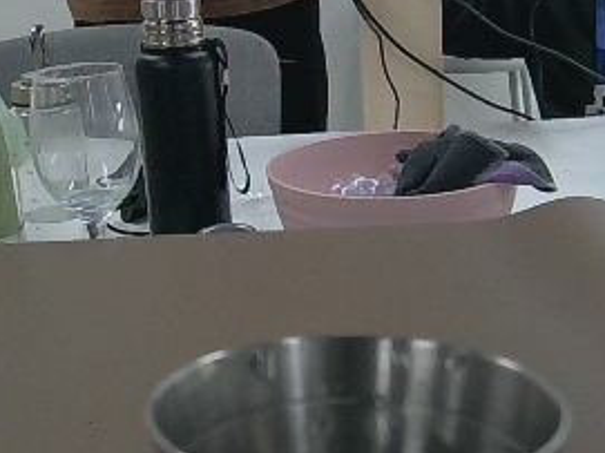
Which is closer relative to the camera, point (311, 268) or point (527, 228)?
point (311, 268)

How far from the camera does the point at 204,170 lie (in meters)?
0.844

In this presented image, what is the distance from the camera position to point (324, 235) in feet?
2.055

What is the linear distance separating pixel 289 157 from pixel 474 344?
0.403 metres

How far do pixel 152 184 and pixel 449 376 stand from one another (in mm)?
730

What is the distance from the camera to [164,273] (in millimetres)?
581

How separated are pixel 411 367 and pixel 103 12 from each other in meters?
1.495

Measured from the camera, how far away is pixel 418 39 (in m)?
1.188

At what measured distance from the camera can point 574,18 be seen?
4.967ft

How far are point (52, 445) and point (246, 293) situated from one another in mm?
161

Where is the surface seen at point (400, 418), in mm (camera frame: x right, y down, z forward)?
(13, 26, 141)

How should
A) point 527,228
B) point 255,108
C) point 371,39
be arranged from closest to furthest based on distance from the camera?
point 527,228 → point 371,39 → point 255,108

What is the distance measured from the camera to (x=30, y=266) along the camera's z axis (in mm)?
605

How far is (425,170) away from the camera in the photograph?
74.5cm

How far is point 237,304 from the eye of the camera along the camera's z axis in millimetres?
533

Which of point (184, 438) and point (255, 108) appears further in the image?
point (255, 108)

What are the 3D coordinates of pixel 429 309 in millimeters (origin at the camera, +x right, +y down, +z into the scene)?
(62, 41, 514)

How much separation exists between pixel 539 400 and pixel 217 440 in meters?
0.041

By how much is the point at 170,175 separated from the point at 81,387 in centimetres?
40.1

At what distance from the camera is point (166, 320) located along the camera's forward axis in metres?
0.520

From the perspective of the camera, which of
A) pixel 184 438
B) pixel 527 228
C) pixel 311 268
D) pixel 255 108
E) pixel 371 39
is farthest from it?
pixel 255 108

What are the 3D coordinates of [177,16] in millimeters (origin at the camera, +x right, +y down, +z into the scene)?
(-99, -166, 817)

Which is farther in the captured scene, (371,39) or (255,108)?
(255,108)
